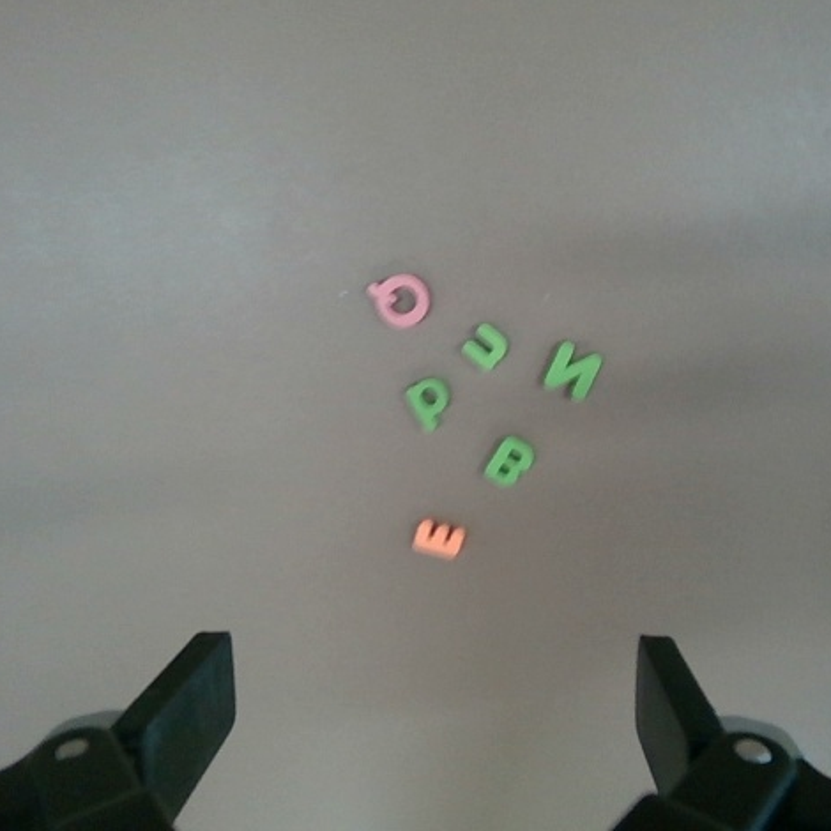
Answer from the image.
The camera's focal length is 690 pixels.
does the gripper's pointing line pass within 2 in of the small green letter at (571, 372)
no
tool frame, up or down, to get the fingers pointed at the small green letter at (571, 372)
up
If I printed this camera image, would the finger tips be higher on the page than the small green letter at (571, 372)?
no
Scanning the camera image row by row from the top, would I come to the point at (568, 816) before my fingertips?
no
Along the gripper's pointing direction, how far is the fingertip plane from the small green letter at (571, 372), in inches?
11.8 in
